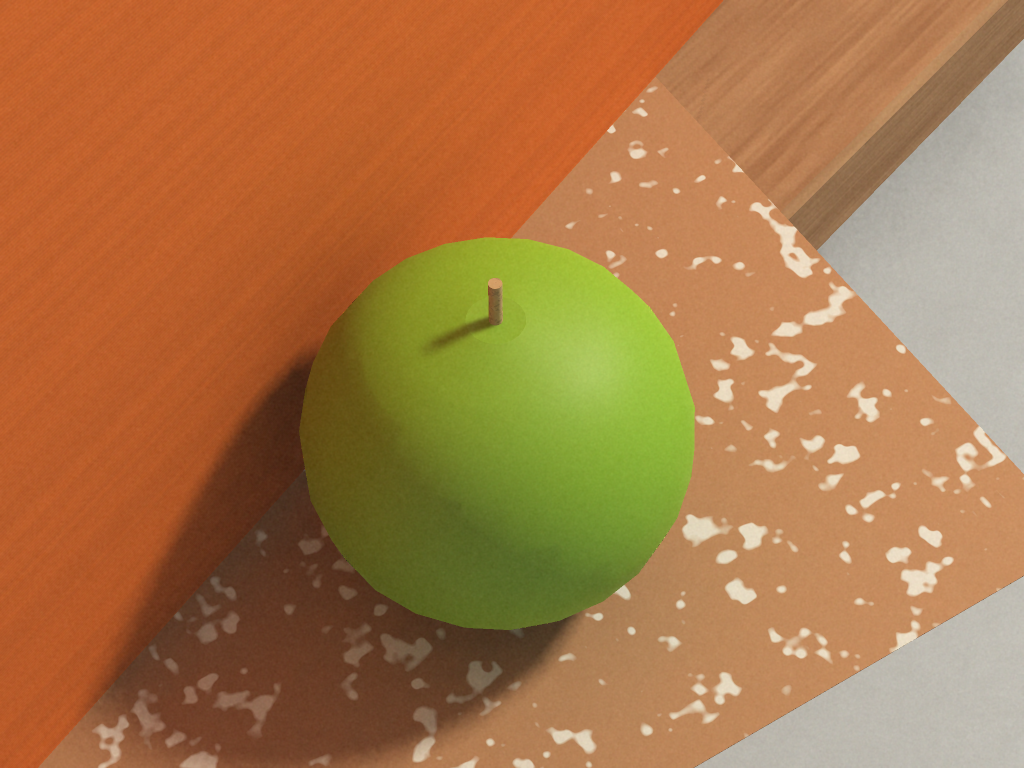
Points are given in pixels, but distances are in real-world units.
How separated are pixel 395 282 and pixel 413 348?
0.019 m

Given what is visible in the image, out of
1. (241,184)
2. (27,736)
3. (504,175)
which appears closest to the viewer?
(241,184)

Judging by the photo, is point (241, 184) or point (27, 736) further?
point (27, 736)

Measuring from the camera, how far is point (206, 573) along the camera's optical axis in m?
0.412

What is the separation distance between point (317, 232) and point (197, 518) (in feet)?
0.200

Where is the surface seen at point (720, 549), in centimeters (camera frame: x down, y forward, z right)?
(3.4, 41.7, 4.2)

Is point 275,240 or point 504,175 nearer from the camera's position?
point 275,240

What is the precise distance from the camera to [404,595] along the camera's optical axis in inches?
14.79

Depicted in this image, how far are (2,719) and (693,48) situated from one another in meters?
0.240

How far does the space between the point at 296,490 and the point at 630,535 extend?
0.087 meters

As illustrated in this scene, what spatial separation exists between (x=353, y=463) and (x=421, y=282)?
0.036 metres

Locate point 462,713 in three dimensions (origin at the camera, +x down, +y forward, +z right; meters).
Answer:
(0.063, 0.395, -0.010)

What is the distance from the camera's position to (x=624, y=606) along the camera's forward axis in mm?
409

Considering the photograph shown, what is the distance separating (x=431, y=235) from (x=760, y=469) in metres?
0.084

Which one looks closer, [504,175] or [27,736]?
[27,736]

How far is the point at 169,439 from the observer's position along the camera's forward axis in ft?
1.225

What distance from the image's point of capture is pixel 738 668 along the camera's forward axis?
1.314ft

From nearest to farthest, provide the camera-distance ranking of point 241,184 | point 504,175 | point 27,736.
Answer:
1. point 241,184
2. point 27,736
3. point 504,175

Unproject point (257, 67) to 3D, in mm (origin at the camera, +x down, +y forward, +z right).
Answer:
(-52, 340, -42)

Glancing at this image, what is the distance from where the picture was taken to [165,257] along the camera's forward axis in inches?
13.50

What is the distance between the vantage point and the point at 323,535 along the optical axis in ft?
1.376

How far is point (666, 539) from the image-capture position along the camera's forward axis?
1.373ft

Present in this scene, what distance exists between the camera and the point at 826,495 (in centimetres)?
42.5
